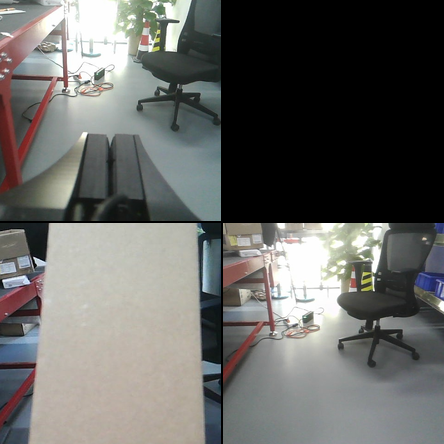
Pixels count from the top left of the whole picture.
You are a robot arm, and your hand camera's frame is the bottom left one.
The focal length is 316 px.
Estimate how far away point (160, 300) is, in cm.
8.9
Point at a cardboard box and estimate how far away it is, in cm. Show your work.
Position in the image: (118, 378)
Endpoints: (36, 370), (201, 370)
Span in pixels = 201 - 36 = 165 px
Real span ≈ 4.4 cm
Depth = focal length × real span / span in pixels = 316 × 4.4 / 165 = 8.4 cm
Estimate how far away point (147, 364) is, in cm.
8.4
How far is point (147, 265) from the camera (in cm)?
9.2
